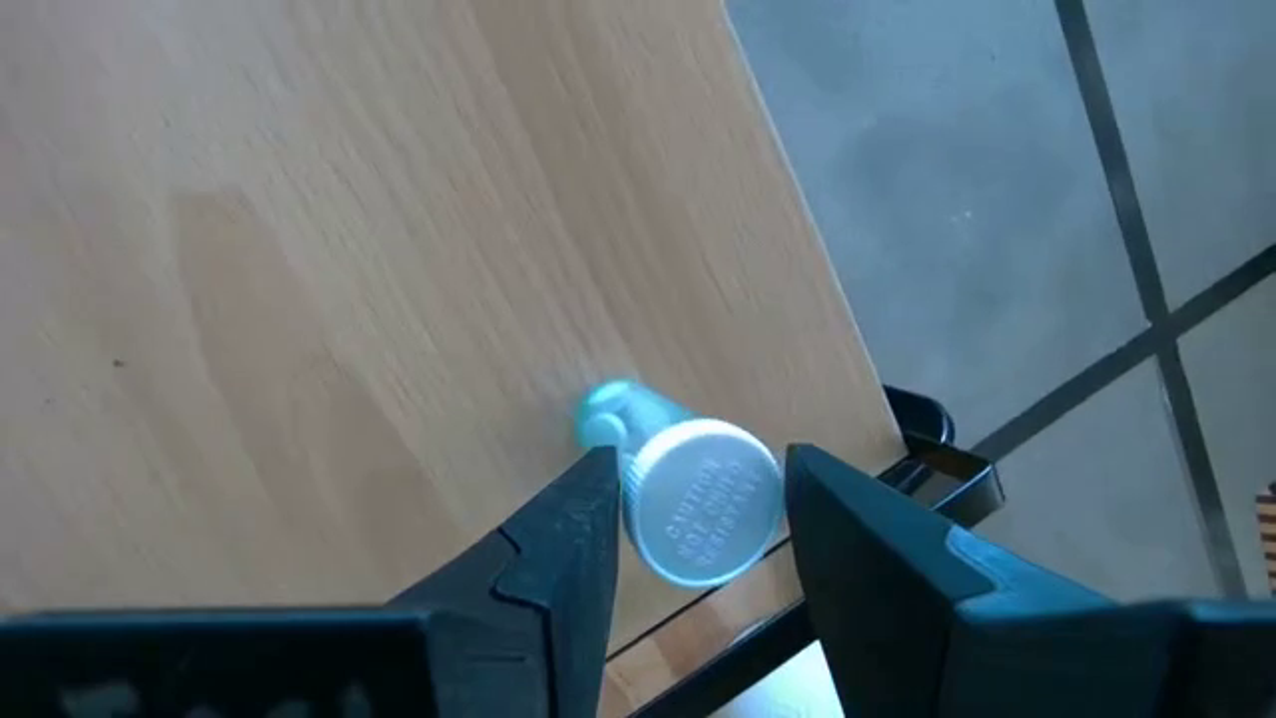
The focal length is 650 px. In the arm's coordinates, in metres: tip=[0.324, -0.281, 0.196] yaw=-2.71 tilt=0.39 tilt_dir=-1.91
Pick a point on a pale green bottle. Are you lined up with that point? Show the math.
Pale green bottle: at (688, 503)
Spot straight below the gripper: (715, 472)
Offset right in the image ≈ -0.008 m
Offset up in the image ≈ -0.003 m
Image right, in the arm's axes = (cos(yaw), sin(yaw)) = (cos(-2.71), sin(-2.71)) = (-0.908, -0.418)
Image up, in the arm's axes = (-sin(yaw), cos(yaw)) = (0.418, -0.908)
Move = offset right · image right + offset up · image up = -0.008 · (-0.908, -0.418) + (-0.003) · (0.418, -0.908) = (0.006, 0.006) m
Goal = tip + move = (0.324, -0.281) + (0.006, 0.006) = (0.330, -0.275) m
Distance to move = √(0.006² + 0.006²) = 0.008 m
Lined up (within 0.02 m)? 0.008 < 0.02, so yes
